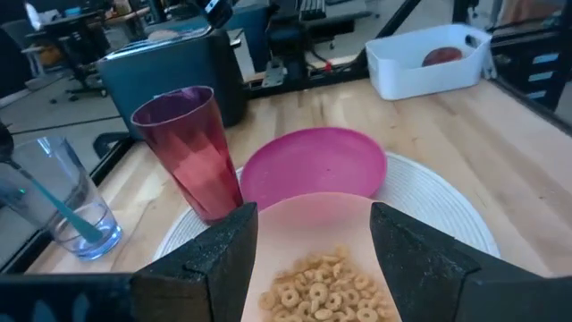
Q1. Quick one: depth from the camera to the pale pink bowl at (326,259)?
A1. The depth of the pale pink bowl at (326,259) is 27.6cm.

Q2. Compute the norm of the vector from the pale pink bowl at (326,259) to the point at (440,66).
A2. The Euclidean distance from the pale pink bowl at (326,259) to the point at (440,66) measures 41.2cm.

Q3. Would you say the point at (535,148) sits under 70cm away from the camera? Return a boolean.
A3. true

